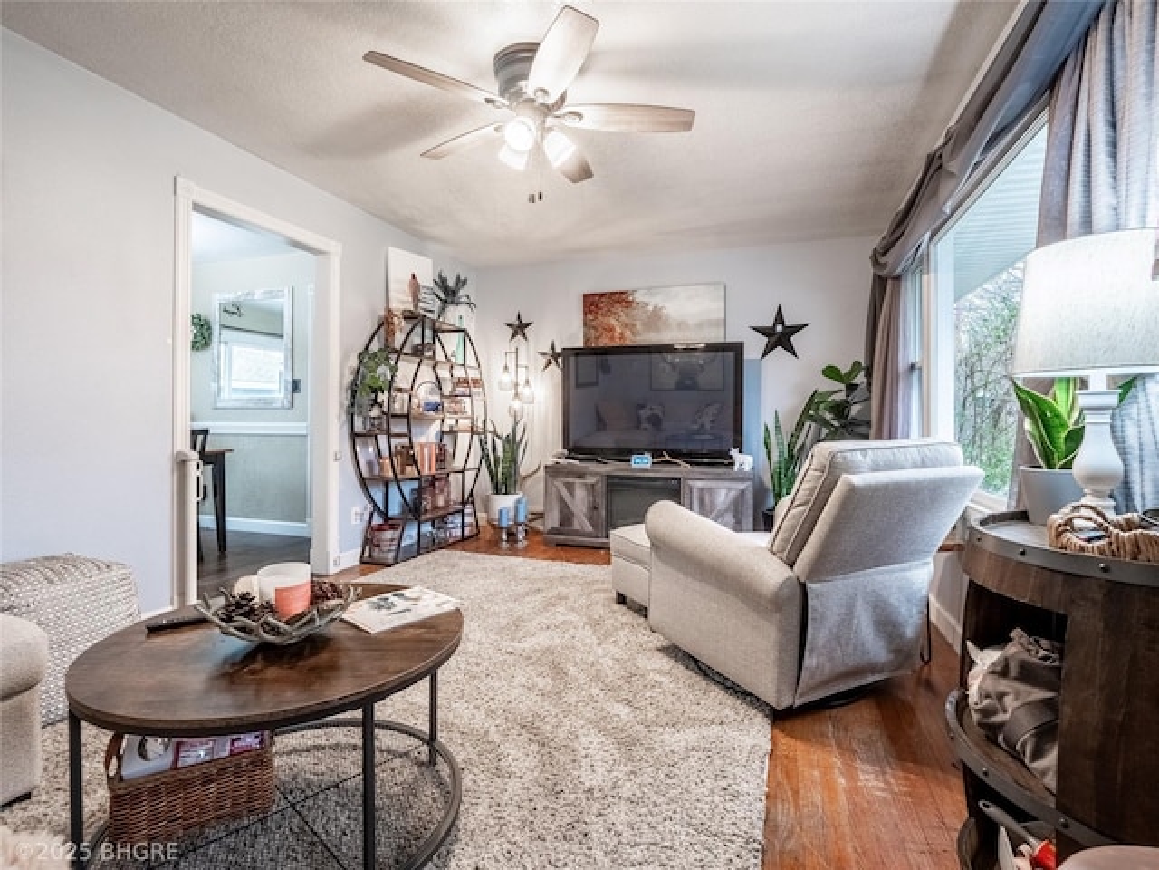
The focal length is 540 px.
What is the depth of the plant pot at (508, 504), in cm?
438.7
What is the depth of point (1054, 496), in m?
1.178
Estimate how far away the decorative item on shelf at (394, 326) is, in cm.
382.3
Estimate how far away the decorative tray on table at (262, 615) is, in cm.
116.7
